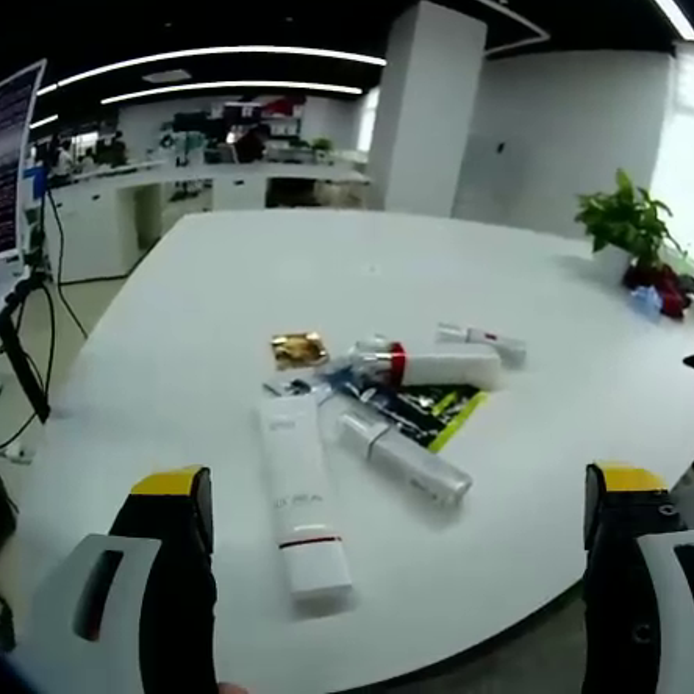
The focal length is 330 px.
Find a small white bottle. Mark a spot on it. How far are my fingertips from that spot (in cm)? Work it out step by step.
Where the fingertips would meet: at (381, 456), depth: about 12.4 cm
Small white bottle: at (364, 432), depth: about 26.3 cm
Ahead = object depth - fingertip depth = 26.3 - 12.4 = 13.9 cm
Right of the fingertips: about -1.7 cm
Down from the fingertips: about 3.4 cm
Total distance = sqrt(ahead^2 + right^2 + down^2) = sqrt(13.9^2 + (-1.7)^2 + 3.4^2) = 14.4 cm
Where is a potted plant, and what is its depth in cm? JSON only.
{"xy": [626, 225], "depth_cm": 77.1}
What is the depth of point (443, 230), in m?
1.066
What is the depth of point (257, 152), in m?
2.857
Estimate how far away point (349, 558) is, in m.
0.186
